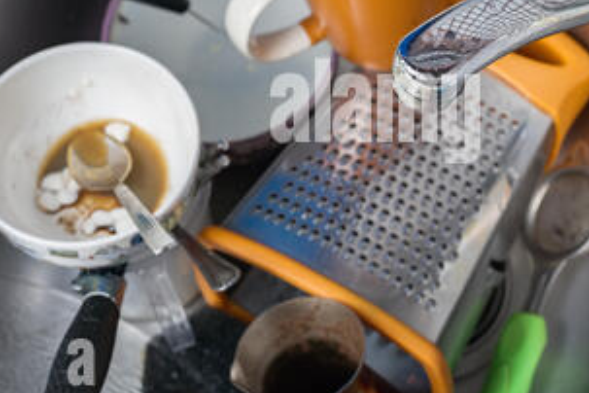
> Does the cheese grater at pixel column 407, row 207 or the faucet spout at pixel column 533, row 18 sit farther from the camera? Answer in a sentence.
The cheese grater sits farther back.
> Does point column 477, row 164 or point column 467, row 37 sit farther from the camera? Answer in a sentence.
Point column 477, row 164 sits farther back.
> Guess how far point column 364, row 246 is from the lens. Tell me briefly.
Approximately 657 millimeters.
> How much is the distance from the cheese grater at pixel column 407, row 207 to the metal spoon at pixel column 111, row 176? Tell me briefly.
Best guess: 135 millimeters.
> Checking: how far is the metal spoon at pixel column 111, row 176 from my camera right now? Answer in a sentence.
That's 650 millimeters.
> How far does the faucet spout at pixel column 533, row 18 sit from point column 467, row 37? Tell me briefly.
About 37 millimeters apart.
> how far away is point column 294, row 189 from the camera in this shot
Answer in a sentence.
The camera is 673 millimeters from point column 294, row 189.
